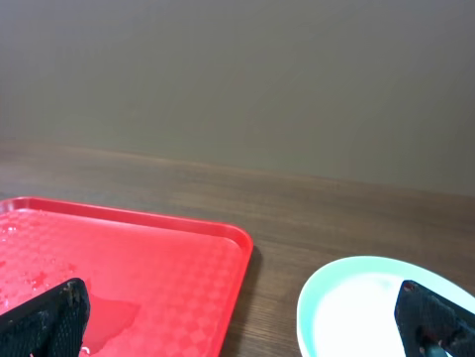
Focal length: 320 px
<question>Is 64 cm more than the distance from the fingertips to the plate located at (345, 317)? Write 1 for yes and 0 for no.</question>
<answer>1</answer>
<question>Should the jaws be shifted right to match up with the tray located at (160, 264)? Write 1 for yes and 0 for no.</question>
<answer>0</answer>
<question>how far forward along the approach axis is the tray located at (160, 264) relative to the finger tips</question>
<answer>roughly 0.231 m</answer>
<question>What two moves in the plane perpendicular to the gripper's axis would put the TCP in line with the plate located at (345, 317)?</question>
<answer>right 0.100 m, down 0.183 m</answer>
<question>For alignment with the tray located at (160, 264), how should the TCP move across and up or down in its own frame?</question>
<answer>left 0.099 m, down 0.181 m</answer>
